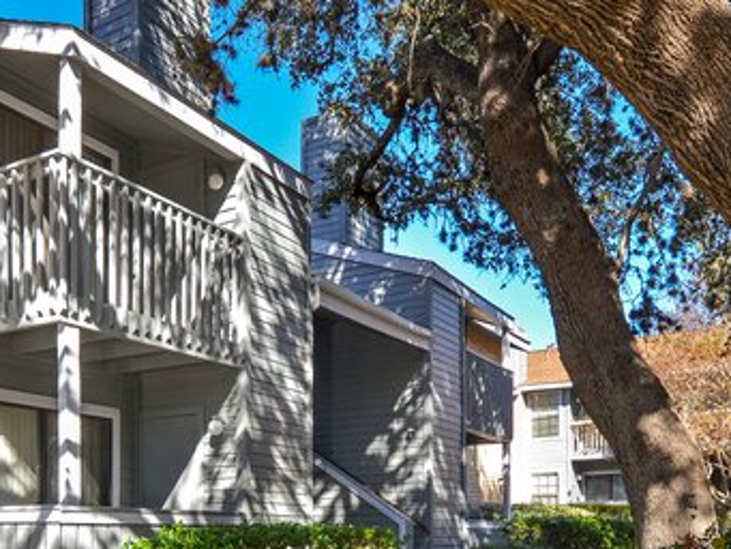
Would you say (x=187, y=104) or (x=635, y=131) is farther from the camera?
(x=635, y=131)

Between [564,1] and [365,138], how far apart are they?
32.6ft

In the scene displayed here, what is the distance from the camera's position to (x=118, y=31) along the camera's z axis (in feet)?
43.3

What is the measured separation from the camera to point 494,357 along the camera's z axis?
69.6 feet

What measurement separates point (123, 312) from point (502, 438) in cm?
1179

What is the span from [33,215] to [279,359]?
405 cm

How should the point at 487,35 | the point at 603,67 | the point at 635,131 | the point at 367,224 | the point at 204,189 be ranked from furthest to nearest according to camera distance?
the point at 367,224 > the point at 635,131 > the point at 204,189 > the point at 487,35 > the point at 603,67

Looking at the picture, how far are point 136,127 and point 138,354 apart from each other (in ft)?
9.05

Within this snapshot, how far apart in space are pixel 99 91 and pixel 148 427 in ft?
12.8

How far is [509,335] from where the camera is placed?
67.5ft

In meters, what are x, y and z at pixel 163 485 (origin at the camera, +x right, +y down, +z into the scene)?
(-2.35, 2.46, 10.60)

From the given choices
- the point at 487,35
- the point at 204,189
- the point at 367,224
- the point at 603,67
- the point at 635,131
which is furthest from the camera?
the point at 367,224

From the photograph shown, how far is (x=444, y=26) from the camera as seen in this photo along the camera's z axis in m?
12.5

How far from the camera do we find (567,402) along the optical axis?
116 feet

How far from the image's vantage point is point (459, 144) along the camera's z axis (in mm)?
13963

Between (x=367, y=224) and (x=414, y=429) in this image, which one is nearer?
(x=414, y=429)

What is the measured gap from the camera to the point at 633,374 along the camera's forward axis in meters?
7.61

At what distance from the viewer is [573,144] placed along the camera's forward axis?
13.8 metres

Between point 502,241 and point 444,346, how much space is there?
305 centimetres

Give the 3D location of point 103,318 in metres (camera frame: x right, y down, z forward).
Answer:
(-2.40, 0.40, 8.44)

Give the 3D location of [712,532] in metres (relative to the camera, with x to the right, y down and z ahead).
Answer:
(2.36, 1.77, 6.42)

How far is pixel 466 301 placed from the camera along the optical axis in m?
18.0
